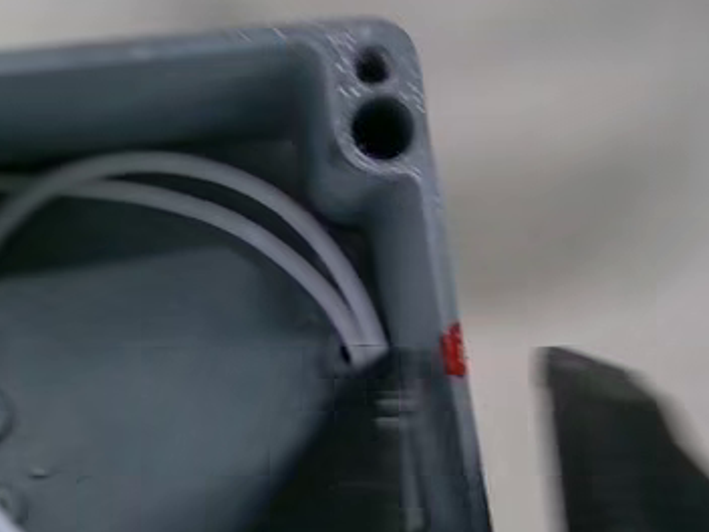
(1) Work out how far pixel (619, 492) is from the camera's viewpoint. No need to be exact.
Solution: Roughly 7 cm.
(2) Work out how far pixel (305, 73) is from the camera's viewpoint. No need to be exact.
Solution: Roughly 9 cm.
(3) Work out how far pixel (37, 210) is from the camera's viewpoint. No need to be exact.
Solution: Roughly 11 cm.
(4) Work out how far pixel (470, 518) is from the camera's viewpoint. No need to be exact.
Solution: Roughly 8 cm.
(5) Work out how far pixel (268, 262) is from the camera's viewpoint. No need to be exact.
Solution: Roughly 11 cm.
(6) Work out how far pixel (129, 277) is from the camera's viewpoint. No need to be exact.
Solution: Roughly 11 cm.
